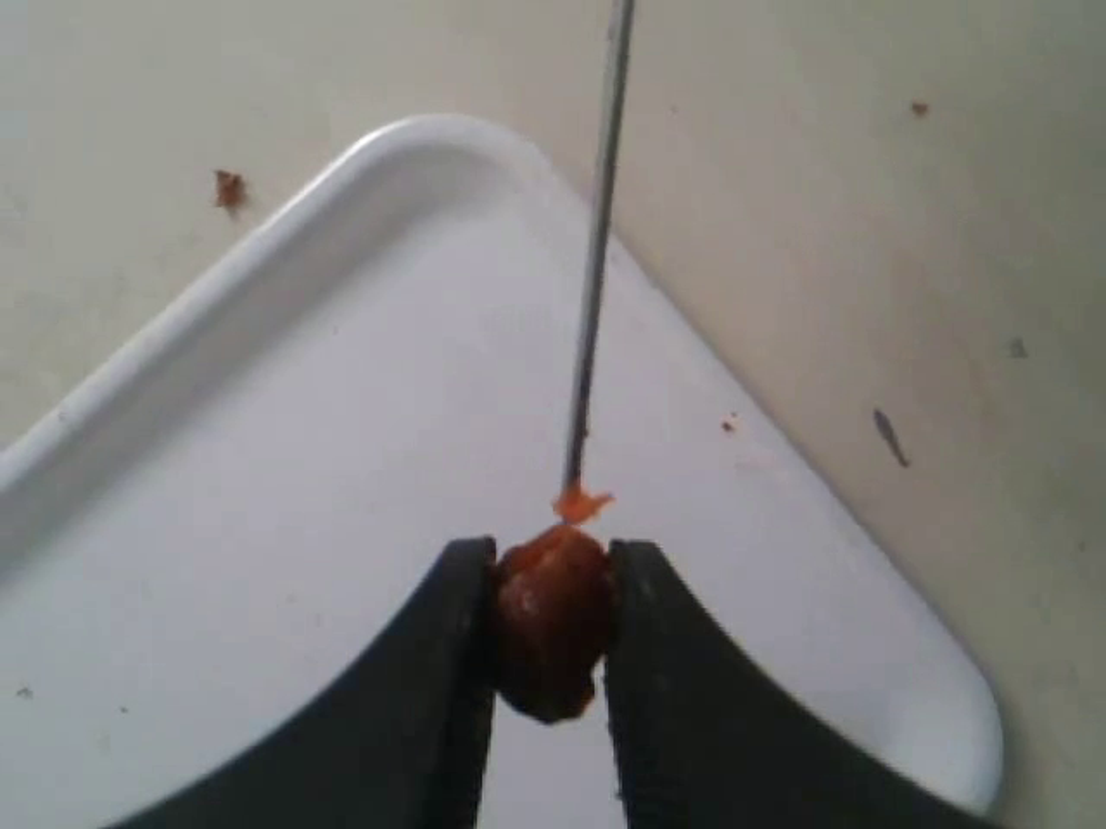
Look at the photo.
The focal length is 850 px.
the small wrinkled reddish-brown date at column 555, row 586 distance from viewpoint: 10.8 cm
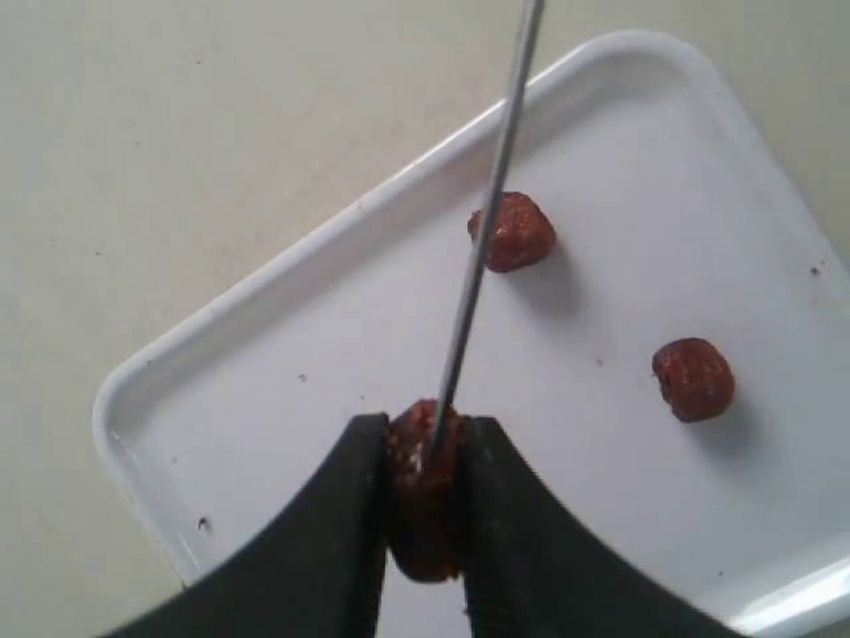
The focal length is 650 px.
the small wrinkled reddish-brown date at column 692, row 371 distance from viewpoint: 19.7 cm
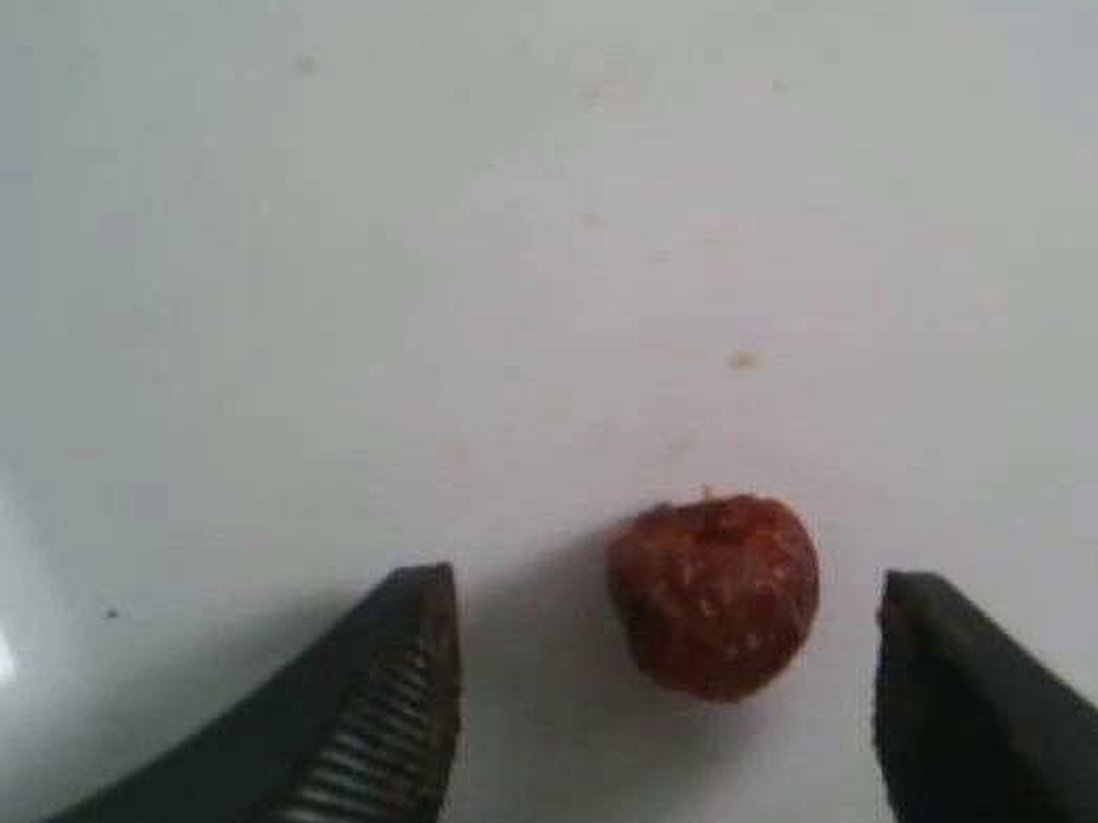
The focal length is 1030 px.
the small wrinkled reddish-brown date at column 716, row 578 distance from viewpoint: 11.5 cm
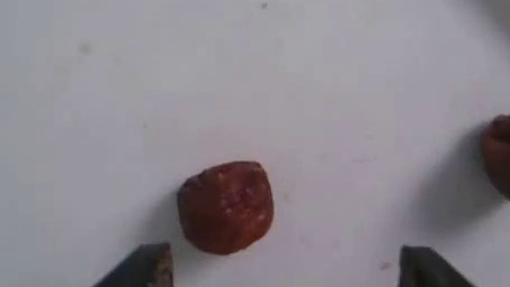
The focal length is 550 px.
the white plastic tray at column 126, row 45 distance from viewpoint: 14.9 cm
